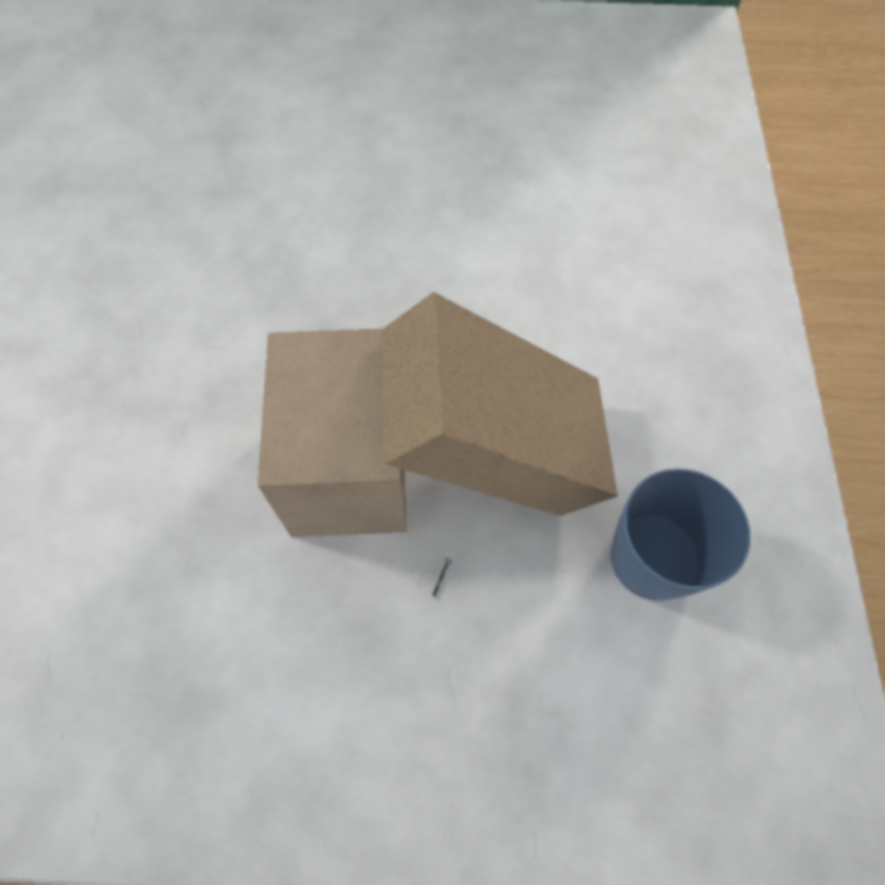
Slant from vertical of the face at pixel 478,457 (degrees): 0
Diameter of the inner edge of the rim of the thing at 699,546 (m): 0.066
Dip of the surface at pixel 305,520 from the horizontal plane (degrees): 90
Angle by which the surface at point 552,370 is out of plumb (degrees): 48
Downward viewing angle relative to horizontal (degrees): 65
